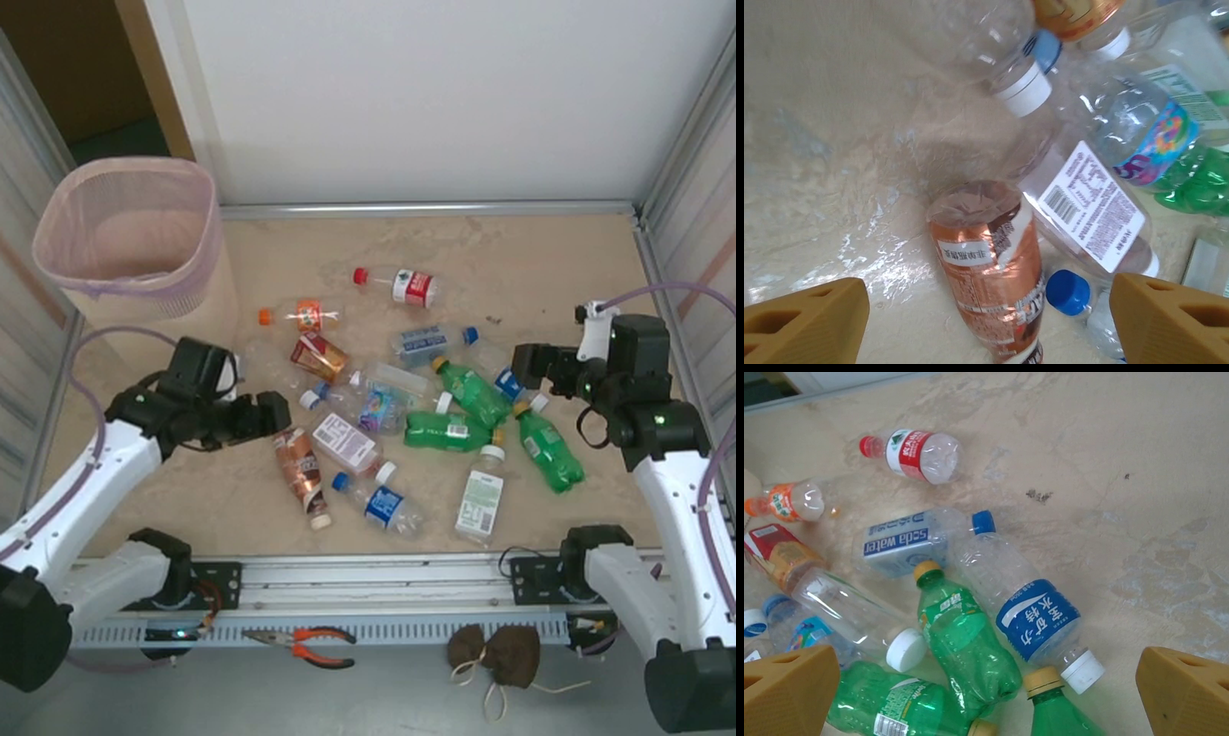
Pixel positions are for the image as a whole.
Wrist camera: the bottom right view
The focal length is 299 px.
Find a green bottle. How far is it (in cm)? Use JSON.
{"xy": [964, 649], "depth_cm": 25.2}
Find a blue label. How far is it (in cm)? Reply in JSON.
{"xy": [1036, 614], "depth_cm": 23.7}
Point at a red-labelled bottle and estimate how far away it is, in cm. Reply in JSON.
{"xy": [918, 452], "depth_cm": 35.2}
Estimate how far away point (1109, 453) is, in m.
0.353
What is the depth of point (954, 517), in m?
0.324
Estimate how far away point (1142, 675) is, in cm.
9.1
